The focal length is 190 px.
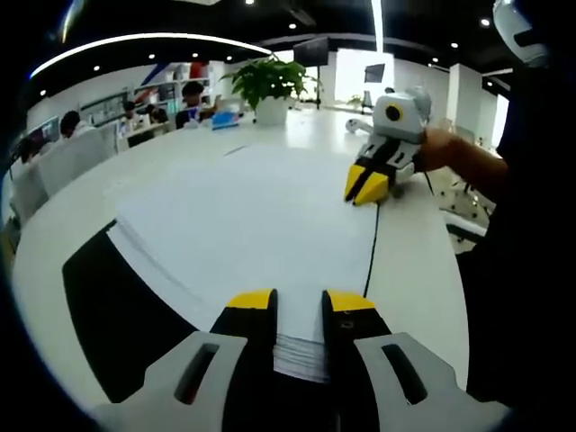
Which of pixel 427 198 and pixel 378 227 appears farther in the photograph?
pixel 427 198

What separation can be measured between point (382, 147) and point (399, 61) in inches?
217.66

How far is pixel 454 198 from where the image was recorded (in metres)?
1.790

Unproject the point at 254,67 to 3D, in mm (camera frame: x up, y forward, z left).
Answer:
(532, 553, 157)

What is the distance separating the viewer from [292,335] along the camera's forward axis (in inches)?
3.87

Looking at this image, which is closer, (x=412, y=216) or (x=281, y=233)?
(x=281, y=233)

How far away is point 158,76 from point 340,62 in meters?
4.709

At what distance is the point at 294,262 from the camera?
0.149 m

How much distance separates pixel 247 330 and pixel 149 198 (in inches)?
10.75

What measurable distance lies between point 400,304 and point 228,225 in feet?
0.566

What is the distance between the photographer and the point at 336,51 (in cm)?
369.3

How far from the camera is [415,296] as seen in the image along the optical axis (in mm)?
117

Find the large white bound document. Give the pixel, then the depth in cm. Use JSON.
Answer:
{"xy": [261, 216], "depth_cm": 20.1}

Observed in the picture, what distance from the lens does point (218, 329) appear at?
6.6 centimetres

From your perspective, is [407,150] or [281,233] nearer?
[281,233]

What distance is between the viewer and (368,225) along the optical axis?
18.9cm

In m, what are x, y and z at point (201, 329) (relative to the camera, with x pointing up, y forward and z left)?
(-0.077, 0.094, 0.062)

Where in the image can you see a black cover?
(117, 305)

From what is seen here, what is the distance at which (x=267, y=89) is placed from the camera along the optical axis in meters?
0.620
